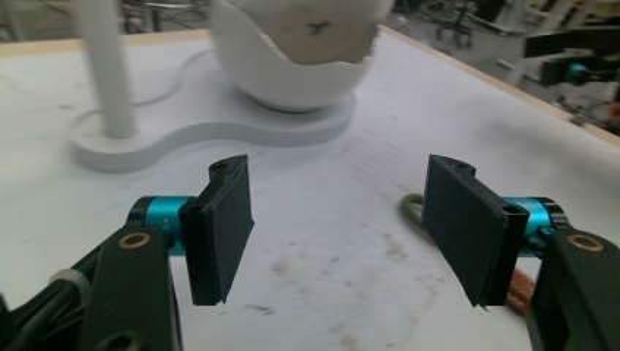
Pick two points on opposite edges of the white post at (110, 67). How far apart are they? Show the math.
True size ≈ 1.8 cm
Edges: (91, 70), (124, 65)
Size in pixels = √((124 - 91)² + (70 - 65)²) = 33 px
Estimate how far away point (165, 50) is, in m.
0.339
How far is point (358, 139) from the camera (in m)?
0.293
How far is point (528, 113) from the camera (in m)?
0.441
